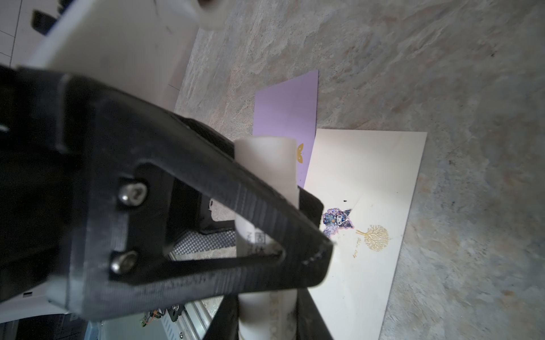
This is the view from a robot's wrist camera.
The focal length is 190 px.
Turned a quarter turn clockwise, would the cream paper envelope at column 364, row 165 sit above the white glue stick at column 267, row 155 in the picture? no
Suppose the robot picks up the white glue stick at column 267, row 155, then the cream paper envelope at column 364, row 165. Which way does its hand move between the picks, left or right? right
